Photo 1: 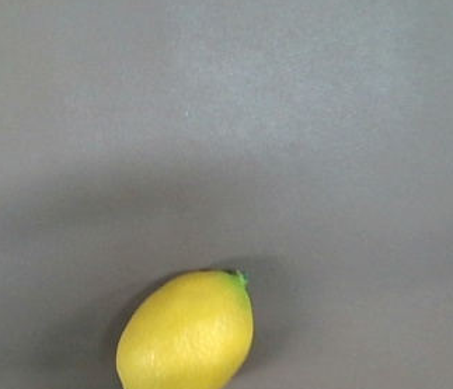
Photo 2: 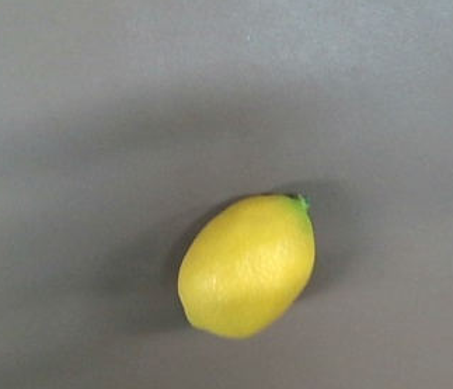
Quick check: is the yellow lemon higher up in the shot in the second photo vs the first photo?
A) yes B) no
A)
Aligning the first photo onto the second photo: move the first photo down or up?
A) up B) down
A)
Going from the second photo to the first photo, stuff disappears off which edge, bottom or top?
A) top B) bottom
B)
